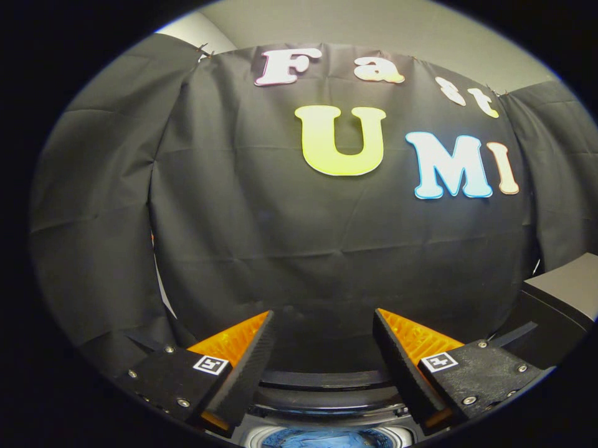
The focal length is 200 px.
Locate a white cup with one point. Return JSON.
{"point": null}

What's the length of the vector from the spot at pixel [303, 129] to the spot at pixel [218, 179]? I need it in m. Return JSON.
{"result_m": 0.327}

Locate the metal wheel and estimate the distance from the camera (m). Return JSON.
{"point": null, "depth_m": null}

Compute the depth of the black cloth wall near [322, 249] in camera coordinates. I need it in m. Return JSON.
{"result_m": 0.607}

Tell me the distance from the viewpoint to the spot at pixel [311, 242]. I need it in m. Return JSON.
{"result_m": 0.605}

